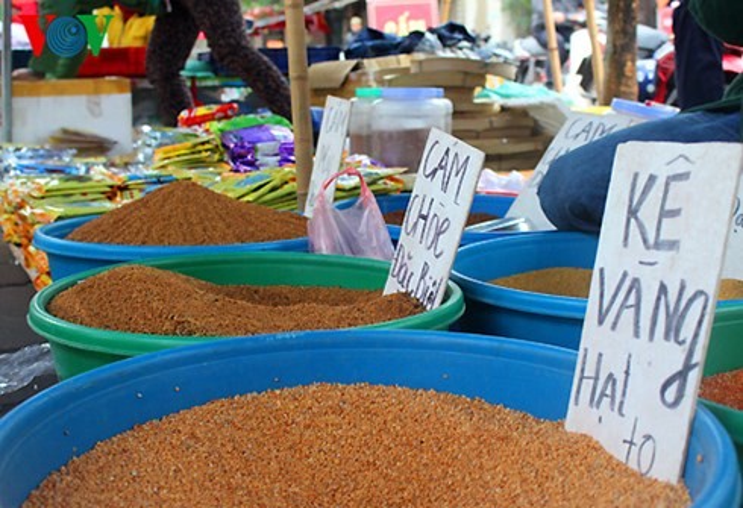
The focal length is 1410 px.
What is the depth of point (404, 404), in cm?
149.5
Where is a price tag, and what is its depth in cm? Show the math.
Location: (435, 219)
Opposite edges: (414, 296), (457, 140)
Size in pixels = √((457 − 414)² + (296 − 140)²) = 162 px
Physical size ≈ 19.6 cm
Distance from the camera = focal length × physical size ÷ size in pixels = 1410 × 19.6 ÷ 162 = 170.6 cm
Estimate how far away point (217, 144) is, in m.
3.20
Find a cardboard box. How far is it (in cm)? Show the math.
Location: (73, 109)
Opposite edges: (12, 108), (131, 109)
Size in pixels = √((131 − 12)² + (109 − 108)²) = 119 px
Physical size ≈ 28.7 cm
Distance from the camera = focal length × physical size ÷ size in pixels = 1410 × 28.7 ÷ 119 = 340.1 cm
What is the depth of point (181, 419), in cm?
148.6
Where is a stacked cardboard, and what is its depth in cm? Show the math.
Location: (458, 87)
Opposite edges: (313, 65), (546, 138)
Size in pixels = √((546 − 313)² + (138 − 65)²) = 244 px
Physical size ≈ 70.2 cm
Distance from the camera = focal length × physical size ÷ size in pixels = 1410 × 70.2 ÷ 244 = 405.7 cm
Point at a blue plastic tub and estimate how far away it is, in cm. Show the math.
Location: (112, 255)
Opposite edges: (40, 249), (307, 249)
Size in pixels = 307 − 40 = 267 px
Physical size ≈ 38.8 cm
Distance from the camera = focal length × physical size ÷ size in pixels = 1410 × 38.8 ÷ 267 = 204.9 cm
